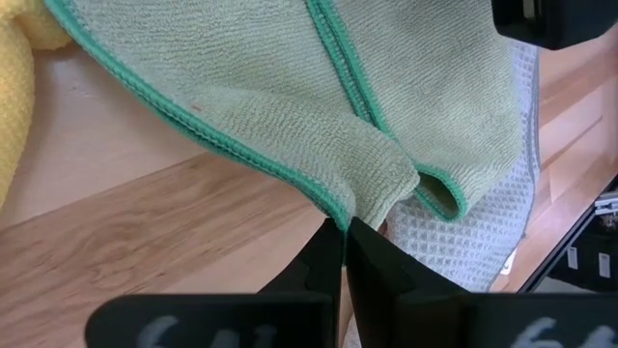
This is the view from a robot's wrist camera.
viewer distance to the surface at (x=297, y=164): 111 mm
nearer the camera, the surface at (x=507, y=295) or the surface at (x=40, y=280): the surface at (x=507, y=295)
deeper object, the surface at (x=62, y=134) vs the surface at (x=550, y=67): the surface at (x=550, y=67)
